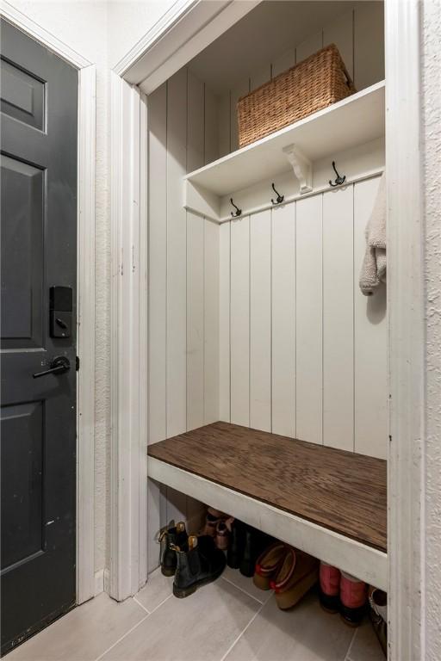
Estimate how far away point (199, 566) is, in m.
1.234
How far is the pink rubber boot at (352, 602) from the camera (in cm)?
104.0
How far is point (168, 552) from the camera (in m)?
1.288
